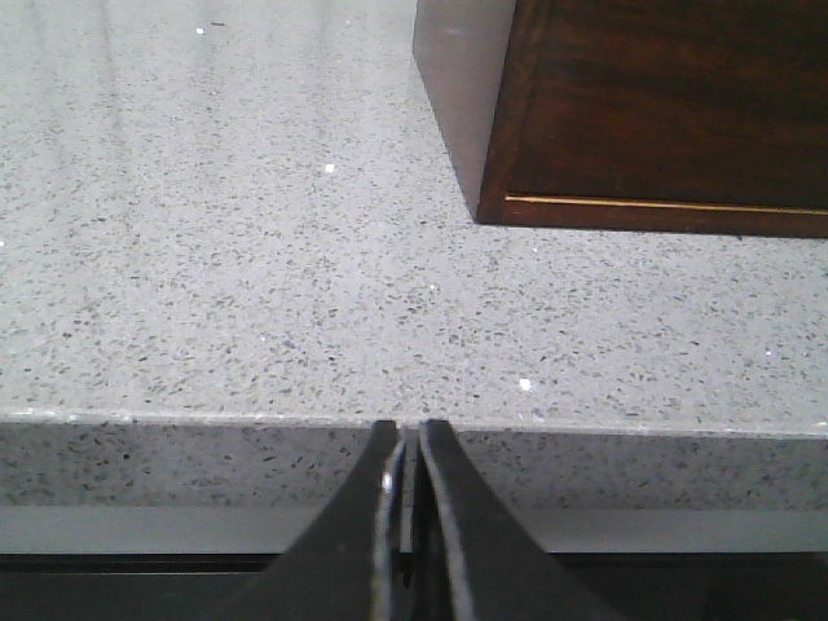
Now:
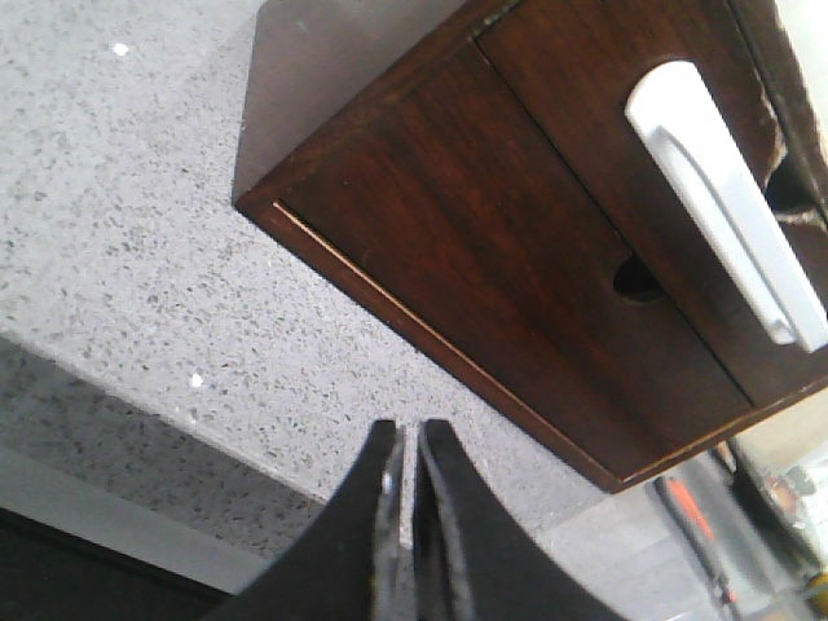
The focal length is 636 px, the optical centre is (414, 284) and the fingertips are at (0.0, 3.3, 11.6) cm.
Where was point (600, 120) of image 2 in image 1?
out of view
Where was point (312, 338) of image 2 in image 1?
[613, 290]
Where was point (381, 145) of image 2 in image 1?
[559, 81]
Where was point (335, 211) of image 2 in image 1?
[562, 166]
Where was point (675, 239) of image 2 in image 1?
out of view
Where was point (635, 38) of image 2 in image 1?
out of view
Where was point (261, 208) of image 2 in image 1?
[499, 209]
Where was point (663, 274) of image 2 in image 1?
out of view
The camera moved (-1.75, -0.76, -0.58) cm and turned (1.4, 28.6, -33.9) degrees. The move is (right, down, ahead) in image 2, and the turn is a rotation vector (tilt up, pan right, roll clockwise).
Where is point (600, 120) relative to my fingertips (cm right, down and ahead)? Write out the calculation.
Match in image 1: out of view, so can't triangulate
Depth ≈ 25.9 cm
Right of the camera = (x - centre x) × depth / focal length = (600 - 414) × 25.9 / 636 = 7.6 cm
Down from the camera = (y - centre y) × depth / focal length = (120 - 284) × 25.9 / 636 = -6.7 cm
From the fingertips = (right, down, depth) - fingertips = (7.6, -6.7, 25.9) - (0.0, 3.3, 11.6) = (7.6, -10.0, 14.3) cm
Between the fingers? no
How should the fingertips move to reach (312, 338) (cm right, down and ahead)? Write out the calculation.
Match in image 1: (613, 290)
Lens distortion: small
Corrected for the turn = (613, 290) rotated by (-1.4, -28.6, 33.9) degrees = (265, 321)
Parallax in x = 265 - 312 = -47 px
Pixels from centre = 265 - 414 = -149 px
Depth = (focal length × move right - pixels from centre × move ahead) / parallax = (636 × (-1.75) - (-149) × (-0.58)) / (-47) = (-1113 - 86.42) / (-47) = -1199.42 / (-47) = 25.5 cm
Right of the camera = (x - centre x) × depth / focal length = (312 - 414) × 25.5 / 636 = -4.1 cm
Down from the camera = (y - centre y) × depth / focal length = (338 - 284) × 25.5 / 636 = 2.2 cm
From the fingertips = (right, down, depth) - fingertips = (-4.1, 2.2, 25.5) - (0.0, 3.3, 11.6) = (-4.1, -1.1, 13.9) cm
Between the fingers? no
